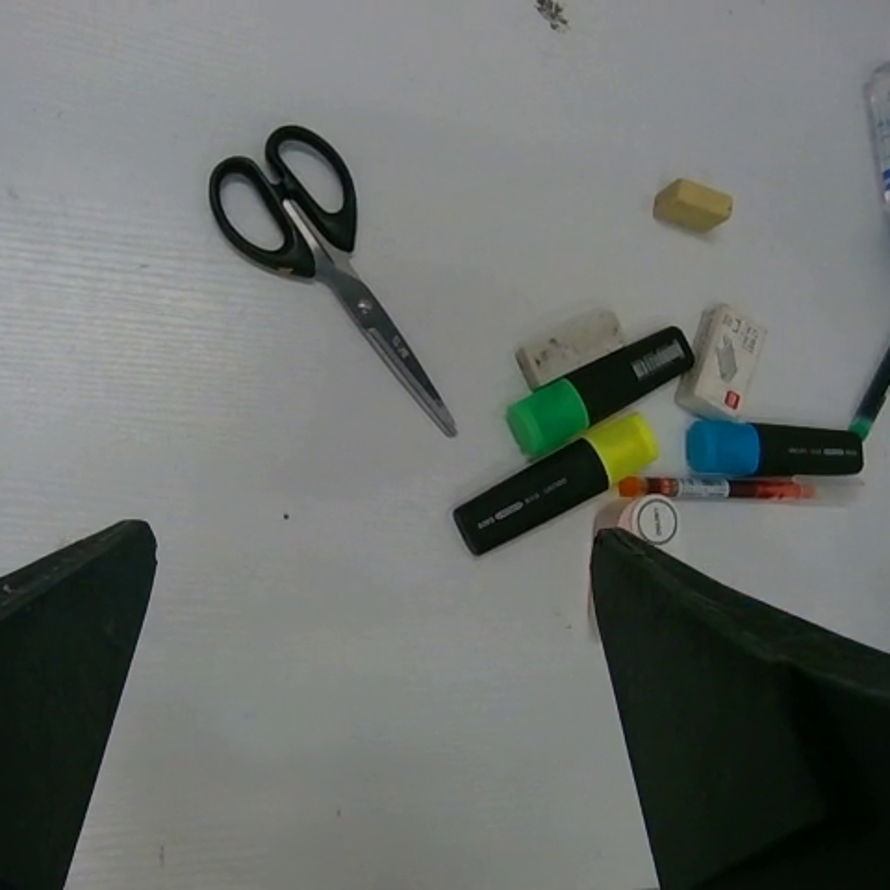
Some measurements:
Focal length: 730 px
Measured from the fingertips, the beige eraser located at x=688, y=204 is 298 mm away.
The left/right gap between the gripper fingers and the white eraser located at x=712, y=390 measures 162 mm right.
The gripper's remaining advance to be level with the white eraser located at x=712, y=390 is 172 mm.
